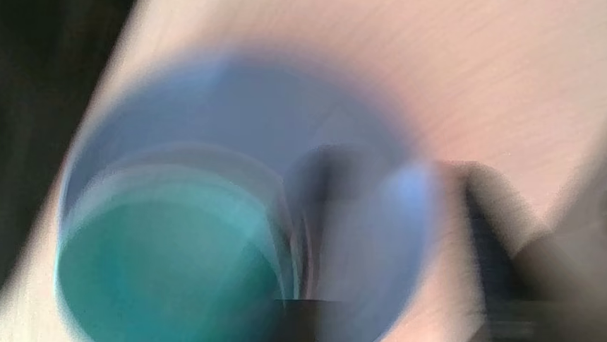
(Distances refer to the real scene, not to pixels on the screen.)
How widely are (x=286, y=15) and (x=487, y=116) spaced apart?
5.38 inches

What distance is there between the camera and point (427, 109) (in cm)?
27.6

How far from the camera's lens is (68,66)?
10.38 inches

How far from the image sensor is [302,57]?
0.841ft

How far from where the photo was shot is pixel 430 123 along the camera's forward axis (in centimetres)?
27.8

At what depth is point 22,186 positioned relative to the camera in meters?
0.278

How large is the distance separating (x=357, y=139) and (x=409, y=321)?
0.148 m

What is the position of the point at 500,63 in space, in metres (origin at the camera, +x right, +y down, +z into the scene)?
(0.122, -0.066, 0.271)

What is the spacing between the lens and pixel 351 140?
0.245 metres

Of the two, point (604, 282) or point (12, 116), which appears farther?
point (604, 282)

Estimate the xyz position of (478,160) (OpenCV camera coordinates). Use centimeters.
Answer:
(11.4, -0.7, 28.5)

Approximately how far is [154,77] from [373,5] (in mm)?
128

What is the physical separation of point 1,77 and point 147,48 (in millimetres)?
79

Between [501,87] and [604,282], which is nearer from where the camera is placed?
[501,87]

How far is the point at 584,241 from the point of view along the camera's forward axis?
0.529 meters

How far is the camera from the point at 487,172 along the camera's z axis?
0.287 m

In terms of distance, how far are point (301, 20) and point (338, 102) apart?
0.053 metres

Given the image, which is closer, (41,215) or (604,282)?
(41,215)

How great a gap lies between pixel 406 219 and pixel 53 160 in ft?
0.669

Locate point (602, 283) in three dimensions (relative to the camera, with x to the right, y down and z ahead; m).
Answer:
(0.387, 0.146, 0.545)

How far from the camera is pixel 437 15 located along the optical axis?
26.2cm
